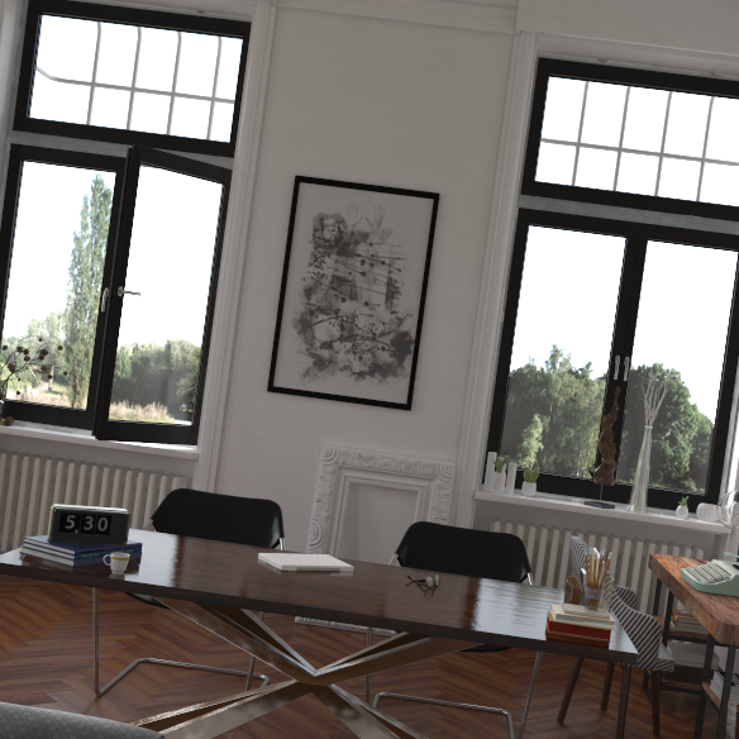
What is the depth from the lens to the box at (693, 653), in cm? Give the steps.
Opposite edges: (667, 648), (723, 656)
Physical size across the line of sight ≈ 30.4 cm
Size in pixels = √((723 − 667)² + (656 − 648)²) = 57 px
Focal length ≈ 1120 px
Distance = focal length × physical size / size in pixels = 1120 × 30.4 / 57 = 597.3 cm
